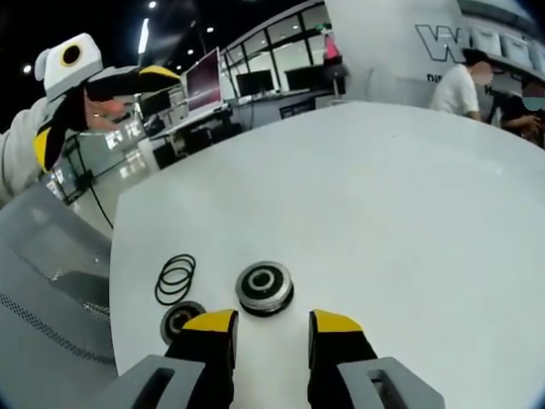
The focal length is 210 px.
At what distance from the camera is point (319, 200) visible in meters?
0.253

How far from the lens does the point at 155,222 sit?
0.300 metres

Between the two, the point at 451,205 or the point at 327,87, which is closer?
the point at 451,205

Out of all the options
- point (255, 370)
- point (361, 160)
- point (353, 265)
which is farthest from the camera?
point (361, 160)

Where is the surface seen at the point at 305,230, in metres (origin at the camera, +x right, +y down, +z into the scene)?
(0.034, 0.027, 0.213)

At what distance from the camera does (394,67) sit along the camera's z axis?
1.608 metres

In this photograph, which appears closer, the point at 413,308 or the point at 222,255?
the point at 413,308

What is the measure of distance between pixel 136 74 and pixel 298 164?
0.943 feet

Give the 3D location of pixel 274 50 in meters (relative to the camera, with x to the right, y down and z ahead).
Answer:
(0.053, -2.928, 3.188)

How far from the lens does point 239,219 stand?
0.838ft

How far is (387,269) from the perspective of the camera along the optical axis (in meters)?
0.147

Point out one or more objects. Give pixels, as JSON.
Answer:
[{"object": "rings", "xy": [175, 278]}]

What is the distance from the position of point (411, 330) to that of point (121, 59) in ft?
14.867

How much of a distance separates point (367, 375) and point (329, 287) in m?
0.108

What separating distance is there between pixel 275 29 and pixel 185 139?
2.686 metres

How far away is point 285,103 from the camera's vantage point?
1.995 m

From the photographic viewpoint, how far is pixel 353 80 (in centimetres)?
196.5

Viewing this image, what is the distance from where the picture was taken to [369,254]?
166 mm
